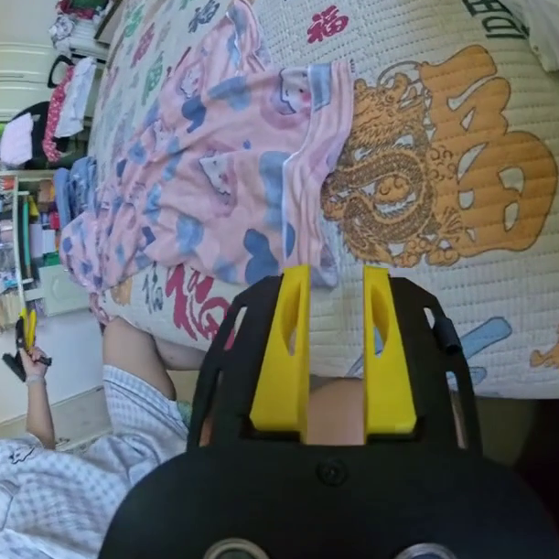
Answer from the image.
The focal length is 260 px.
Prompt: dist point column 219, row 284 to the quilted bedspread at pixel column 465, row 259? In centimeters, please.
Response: about 30.7cm

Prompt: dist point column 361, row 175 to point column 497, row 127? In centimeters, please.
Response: about 12.7cm

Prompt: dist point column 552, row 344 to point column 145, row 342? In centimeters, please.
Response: about 89.7cm

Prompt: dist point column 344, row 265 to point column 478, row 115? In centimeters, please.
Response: about 18.2cm

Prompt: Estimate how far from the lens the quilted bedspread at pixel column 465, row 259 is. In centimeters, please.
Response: about 16.9cm

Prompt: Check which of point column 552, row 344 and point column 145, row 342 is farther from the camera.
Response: point column 145, row 342

